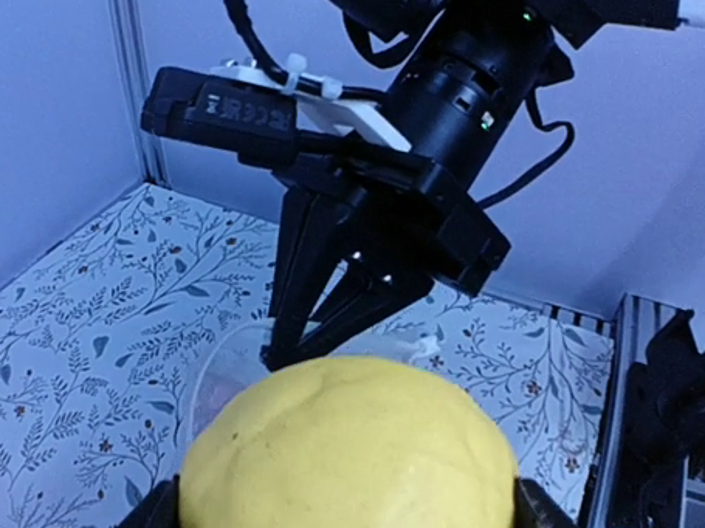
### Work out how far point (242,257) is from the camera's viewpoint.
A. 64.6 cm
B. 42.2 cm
A

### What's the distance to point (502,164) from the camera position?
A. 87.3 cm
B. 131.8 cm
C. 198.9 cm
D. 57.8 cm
D

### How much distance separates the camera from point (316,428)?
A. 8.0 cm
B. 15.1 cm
A

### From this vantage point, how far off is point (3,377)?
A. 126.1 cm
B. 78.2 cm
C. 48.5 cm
C

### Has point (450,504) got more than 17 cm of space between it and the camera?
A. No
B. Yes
A

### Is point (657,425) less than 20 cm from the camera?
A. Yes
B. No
B

